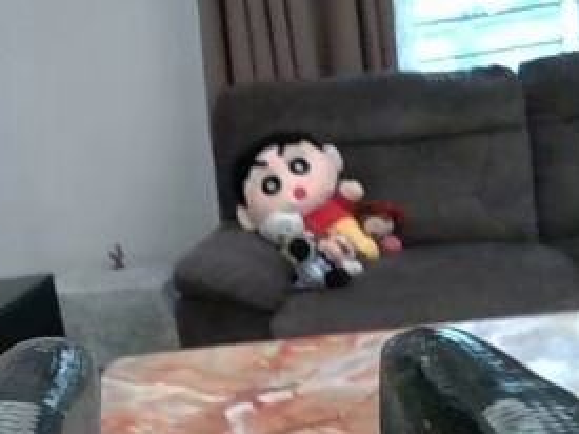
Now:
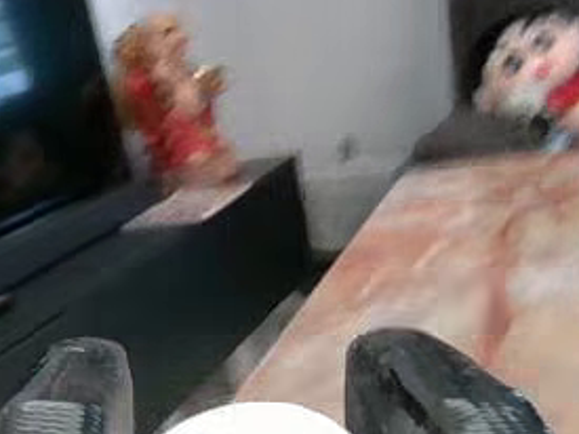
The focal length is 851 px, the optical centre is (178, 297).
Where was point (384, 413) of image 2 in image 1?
on the gripper
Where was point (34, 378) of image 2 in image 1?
on the gripper
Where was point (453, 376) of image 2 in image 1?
on the gripper
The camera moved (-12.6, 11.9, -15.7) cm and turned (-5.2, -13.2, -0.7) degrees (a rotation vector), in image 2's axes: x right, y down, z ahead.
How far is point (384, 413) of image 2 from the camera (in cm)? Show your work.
Match in image 1: it moves with the camera, so can't triangulate
Depth ≈ 8.4 cm
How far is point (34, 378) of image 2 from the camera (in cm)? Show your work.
Match in image 1: it moves with the camera, so can't triangulate
Depth ≈ 8.6 cm
